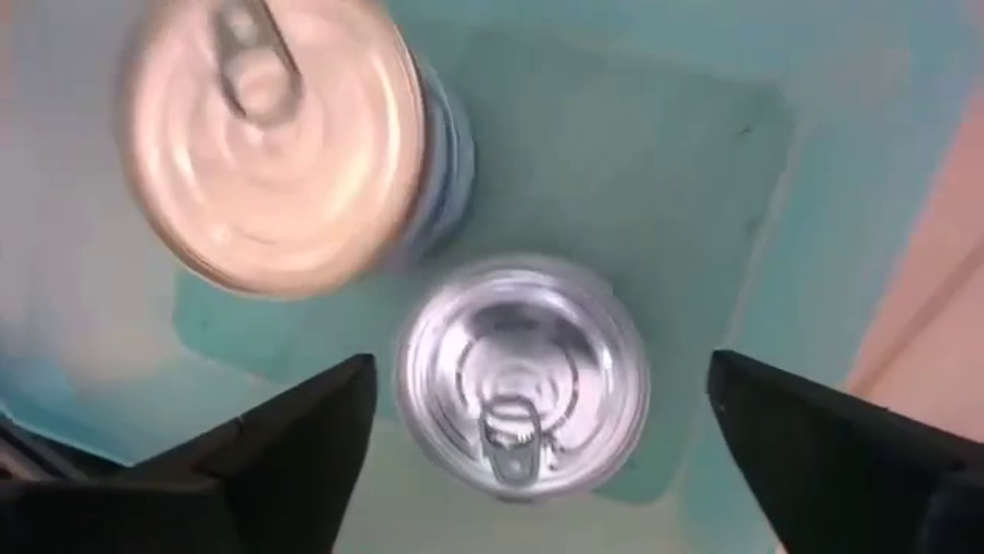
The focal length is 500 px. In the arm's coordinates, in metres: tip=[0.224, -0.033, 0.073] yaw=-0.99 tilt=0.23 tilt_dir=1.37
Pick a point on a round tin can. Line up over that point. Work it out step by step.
Round tin can: pixel (520, 390)
Where the gripper would land: (556, 306)
Gap right in the picture ~ -0.013 m
Gap up in the picture ~ -0.031 m
Picture right, in the arm's axes = (cos(yaw), sin(yaw)) = (cos(-0.99), sin(-0.99)) = (0.549, -0.836)
Picture up, in the arm's axes = (-sin(yaw), cos(yaw)) = (0.836, 0.549)
Move = gap right * picture right + gap up * picture up = -0.013 * (0.549, -0.836) + (-0.031) * (0.836, 0.549) = (-0.033, -0.006) m
New position = tip + move = (0.224, -0.033) + (-0.033, -0.006) = (0.191, -0.039) m
Distance to move = sqrt((-0.033)**2 + (-0.006)**2) = 0.034 m
Lined up before the move (within 0.02 m)? 0.034 >= 0.02, so no
